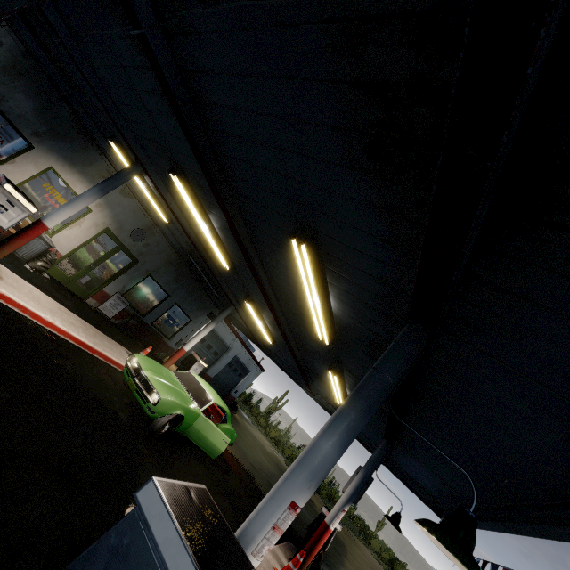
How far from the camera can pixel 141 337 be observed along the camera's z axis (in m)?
14.0

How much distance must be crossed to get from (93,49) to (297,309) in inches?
238

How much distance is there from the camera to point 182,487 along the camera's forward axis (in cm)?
182

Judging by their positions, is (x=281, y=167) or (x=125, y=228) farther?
(x=125, y=228)

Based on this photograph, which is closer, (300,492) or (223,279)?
(300,492)

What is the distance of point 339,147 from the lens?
2436 millimetres

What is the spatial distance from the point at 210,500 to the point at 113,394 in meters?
6.21

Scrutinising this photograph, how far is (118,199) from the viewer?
34.5 feet

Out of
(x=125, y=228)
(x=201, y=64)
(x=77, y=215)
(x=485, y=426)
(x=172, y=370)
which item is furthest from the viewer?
(x=172, y=370)

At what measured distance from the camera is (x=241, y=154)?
3.68 m

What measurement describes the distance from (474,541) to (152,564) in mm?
2109

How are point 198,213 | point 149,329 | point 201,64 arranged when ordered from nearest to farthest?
point 201,64
point 198,213
point 149,329

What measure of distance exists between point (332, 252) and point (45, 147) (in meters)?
9.85

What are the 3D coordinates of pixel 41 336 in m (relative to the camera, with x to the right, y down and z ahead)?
(-5.24, 1.10, 6.13)

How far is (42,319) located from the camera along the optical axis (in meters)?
6.49

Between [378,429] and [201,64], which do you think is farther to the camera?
[378,429]

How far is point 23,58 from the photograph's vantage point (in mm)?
7430

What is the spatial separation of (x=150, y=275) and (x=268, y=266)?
893cm

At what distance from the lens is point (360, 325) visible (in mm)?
4562

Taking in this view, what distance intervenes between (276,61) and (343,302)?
3.14 meters

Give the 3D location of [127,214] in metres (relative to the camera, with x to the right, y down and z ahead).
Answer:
(-6.04, -2.72, 10.95)

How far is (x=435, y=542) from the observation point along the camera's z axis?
2.24 metres

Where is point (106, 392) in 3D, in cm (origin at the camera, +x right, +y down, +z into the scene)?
(-418, 251, 667)
